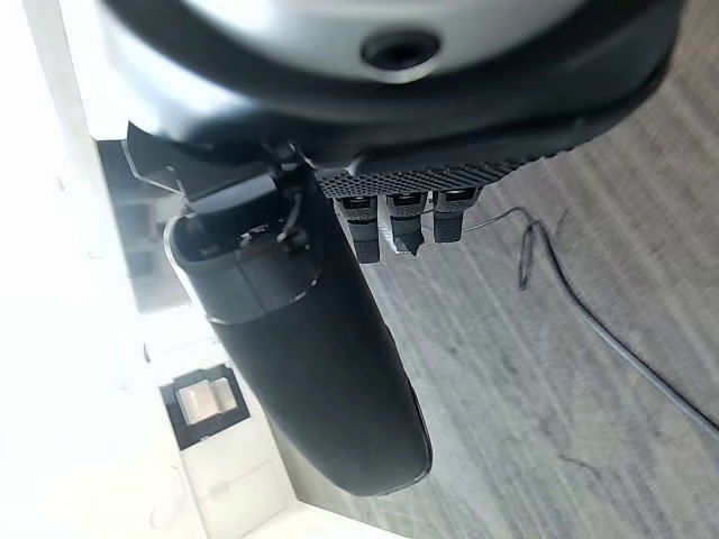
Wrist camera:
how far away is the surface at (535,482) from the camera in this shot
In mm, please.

817 mm

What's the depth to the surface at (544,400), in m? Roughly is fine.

0.74 m

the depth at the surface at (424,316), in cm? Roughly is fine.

97 cm

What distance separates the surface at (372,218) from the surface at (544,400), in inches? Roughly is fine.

31 in

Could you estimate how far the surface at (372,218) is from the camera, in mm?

141 mm

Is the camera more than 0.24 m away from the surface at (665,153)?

Yes

